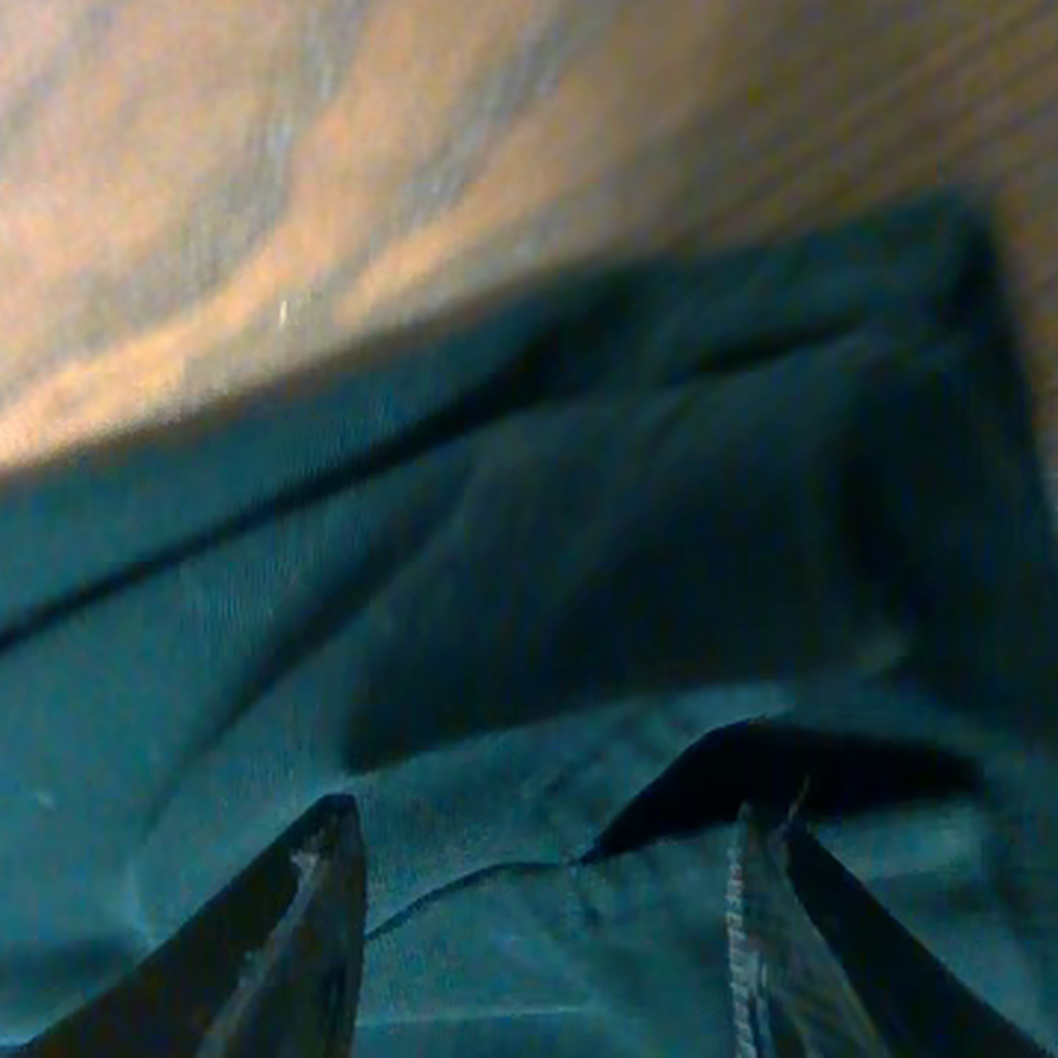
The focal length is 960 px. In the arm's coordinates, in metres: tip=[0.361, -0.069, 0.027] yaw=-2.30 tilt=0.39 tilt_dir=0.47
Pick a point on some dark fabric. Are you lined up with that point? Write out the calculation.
Dark fabric: pixel (648, 524)
Where the gripper would land: (639, 725)
Gap right in the picture ≈ 0.000 m
Gap up in the picture ≈ 0.025 m
Picture right, in the arm's axes = (cos(yaw), sin(yaw)) = (cos(-2.30), sin(-2.30)) = (-0.666, -0.746)
Picture up, in the arm's axes = (-sin(yaw), cos(yaw)) = (0.746, -0.666)
Move = gap right × picture right + gap up × picture up = 0.000 × (-0.666, -0.746) + 0.025 × (0.746, -0.666) = (0.019, -0.017) m
New position = tip + move = (0.361, -0.069) + (0.019, -0.017) = (0.380, -0.086) m
Length of the move = √(0.019² + (-0.017)²) = 0.025 m
Lined up (within 0.02 m)? 0.025 ≥ 0.02, so no
